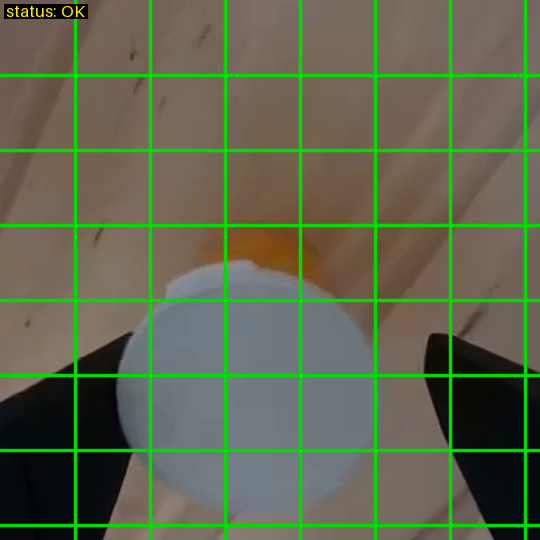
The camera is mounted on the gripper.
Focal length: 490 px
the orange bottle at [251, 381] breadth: 43 mm
